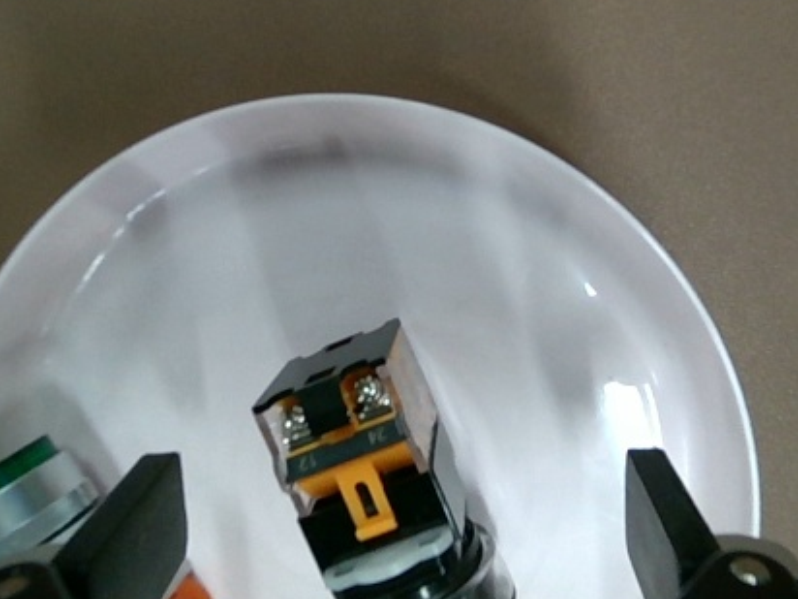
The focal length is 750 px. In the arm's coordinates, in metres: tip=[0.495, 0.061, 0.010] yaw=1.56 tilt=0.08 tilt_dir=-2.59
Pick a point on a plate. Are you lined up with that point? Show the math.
Plate: pixel (262, 231)
Going straight down, the gripper lands at: (404, 464)
Offset right in the picture ≈ -0.033 m
Offset up in the picture ≈ 0.051 m
Picture right, in the arm's axes = (cos(yaw), sin(yaw)) = (cos(1.56), sin(1.56)) = (0.011, 1.000)
Picture up, in the arm's axes = (-sin(yaw), cos(yaw)) = (-1.000, 0.011)
Move = offset right * picture right + offset up * picture up = -0.033 * (0.011, 1.000) + 0.051 * (-1.000, 0.011) = (-0.051, -0.032) m
Goal = tip + move = (0.495, 0.061) + (-0.051, -0.032) = (0.444, 0.029) m
Length of the move = sqrt((-0.051)^2 + (-0.032)^2) = 0.060 m
Lined up (within 0.02 m)? 0.060 >= 0.02, so no
